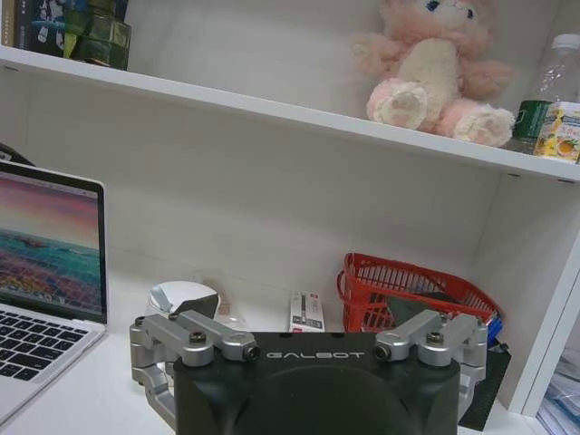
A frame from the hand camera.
How far apart, point to point, are the surface at (113,120) and the surface at (549,350), in millimetres?
Answer: approximately 845mm
What distance is there between the surface at (84,119) and the surface at (312,102), in millimetres?
Answer: approximately 473mm
Report the depth value at the surface at (37,372). Answer in millimetres.
Answer: approximately 374mm
Which is nearer to the camera, would you say: the surface at (329,202) or the surface at (549,350)?
Answer: the surface at (549,350)
what depth is the surface at (84,119) at
Answer in millimetres.
Answer: approximately 733mm
Please estimate how far the surface at (169,231) lies from the surface at (329,202). Answer in millimetres.
Answer: approximately 346mm
